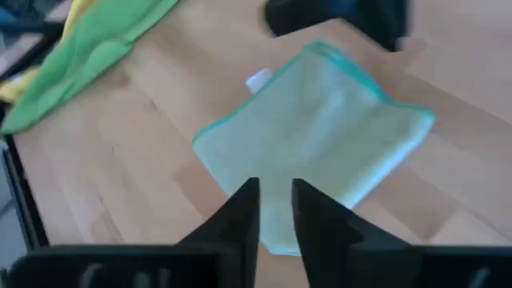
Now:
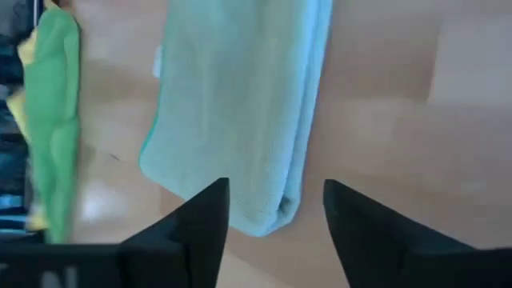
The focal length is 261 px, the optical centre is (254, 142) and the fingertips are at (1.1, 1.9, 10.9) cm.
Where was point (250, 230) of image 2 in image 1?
[271, 247]
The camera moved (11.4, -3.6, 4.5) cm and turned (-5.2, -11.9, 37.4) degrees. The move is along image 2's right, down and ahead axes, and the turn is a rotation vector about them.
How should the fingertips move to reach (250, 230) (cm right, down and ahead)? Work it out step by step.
Match in image 1: (271, 247)
Lens distortion: small
With the camera's turn undone = (271, 247) rotated by (5.2, 11.9, -37.4) degrees = (378, 177)
Parallax in x = 378 − 250 = 128 px
Pixels from centre = 378 − 254 = 124 px
Depth = (focal length × move right − pixels from centre × move ahead) ÷ parallax = (261 × 11.4 − 124 × 4.5) ÷ 128 = (2975.4 − 558) ÷ 128 = 2417.4 ÷ 128 = 18.9 cm
Right of the camera = (x − centre x) × depth ÷ focal length = (250 − 254) × 18.9 ÷ 261 = -0.3 cm
Down from the camera = (y − centre y) × depth ÷ focal length = (230 − 142) × 18.9 ÷ 261 = 6.4 cm
Offset = (right, down, depth) − fingertips = (-0.3, 6.4, 18.9) − (1.1, 1.9, 10.9) = (-1.4, 4.5, 8.0) cm
Between the fingers? no
